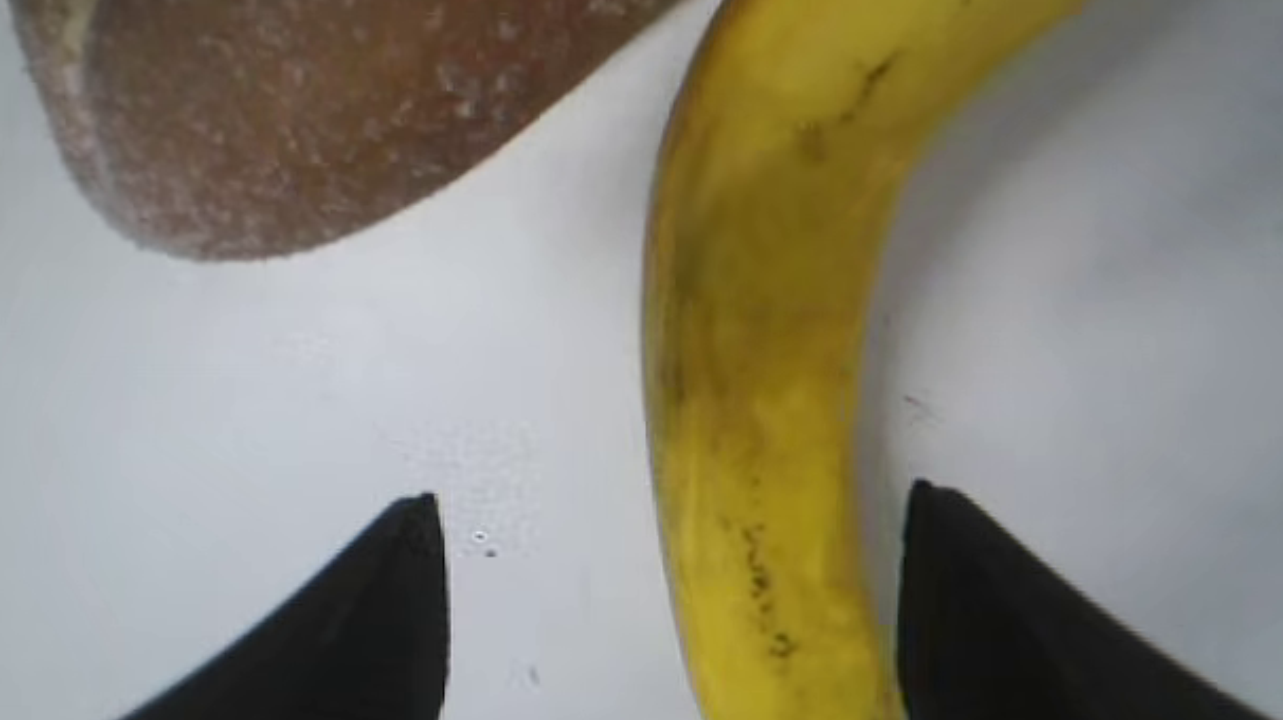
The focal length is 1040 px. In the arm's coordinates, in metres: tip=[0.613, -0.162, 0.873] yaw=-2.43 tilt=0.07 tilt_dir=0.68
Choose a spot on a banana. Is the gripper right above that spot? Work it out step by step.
Banana: pixel (773, 303)
Going straight down, the gripper lands at: (682, 420)
Gap right in the picture ~ 0.012 m
Gap up in the picture ~ 0.019 m
Picture right, in the arm's axes = (cos(yaw), sin(yaw)) = (cos(-2.43), sin(-2.43)) = (-0.757, -0.653)
Picture up, in the arm's axes = (-sin(yaw), cos(yaw)) = (0.653, -0.757)
Move = gap right * picture right + gap up * picture up = 0.012 * (-0.757, -0.653) + 0.019 * (0.653, -0.757) = (0.003, -0.022) m
New position = tip + move = (0.613, -0.162) + (0.003, -0.022) = (0.616, -0.184) m
Distance to move = sqrt(0.003**2 + (-0.022)**2) = 0.022 m
Lined up (within 0.02 m)? 0.022 >= 0.02, so no
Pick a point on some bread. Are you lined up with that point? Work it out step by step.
Bread: pixel (377, 28)
Going straight down, the gripper lands at: (682, 420)
Gap right in the picture ~ -0.033 m
Gap up in the picture ~ 0.058 m
Picture right, in the arm's axes = (cos(yaw), sin(yaw)) = (cos(-2.43), sin(-2.43)) = (-0.757, -0.653)
Picture up, in the arm's axes = (-sin(yaw), cos(yaw)) = (0.653, -0.757)
Move = gap right * picture right + gap up * picture up = -0.033 * (-0.757, -0.653) + 0.058 * (0.653, -0.757) = (0.063, -0.022) m
New position = tip + move = (0.613, -0.162) + (0.063, -0.022) = (0.676, -0.184) m
Distance to move = sqrt(0.063**2 + (-0.022)**2) = 0.067 m
Lined up (within 0.02 m)? 0.067 >= 0.02, so no
